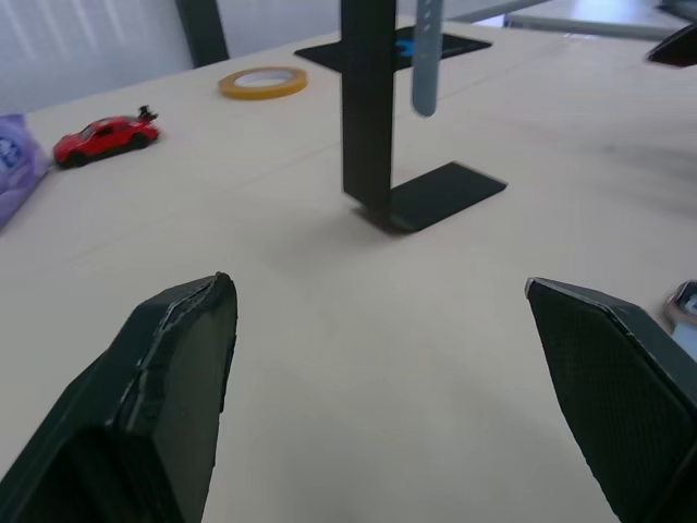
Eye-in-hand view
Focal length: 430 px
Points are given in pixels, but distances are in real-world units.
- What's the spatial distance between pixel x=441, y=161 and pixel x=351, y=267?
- 15.5 cm.
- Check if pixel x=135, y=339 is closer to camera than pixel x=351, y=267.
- Yes.
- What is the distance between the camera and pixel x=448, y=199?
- 30.7 cm.
